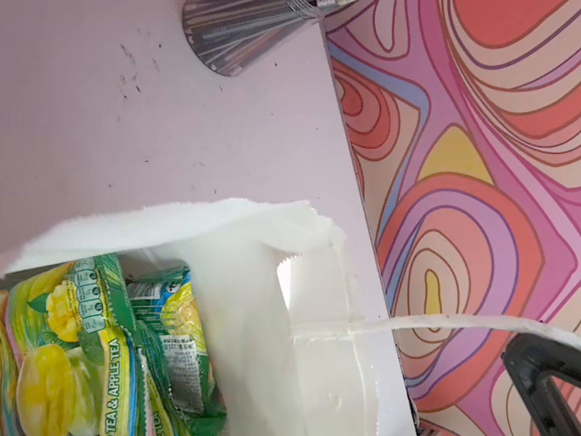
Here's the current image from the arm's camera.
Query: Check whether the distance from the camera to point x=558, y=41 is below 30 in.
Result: yes
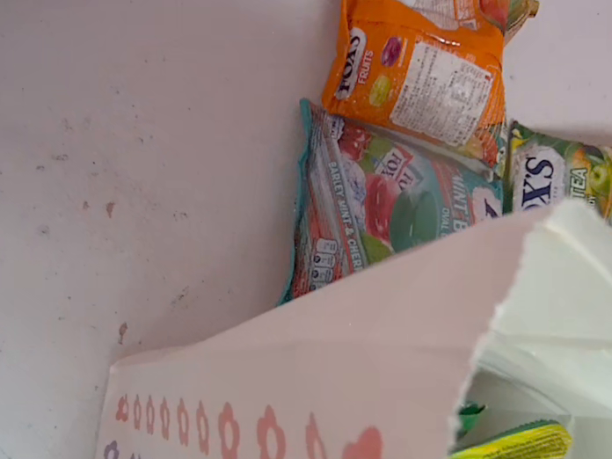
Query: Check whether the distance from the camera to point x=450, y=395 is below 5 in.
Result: yes
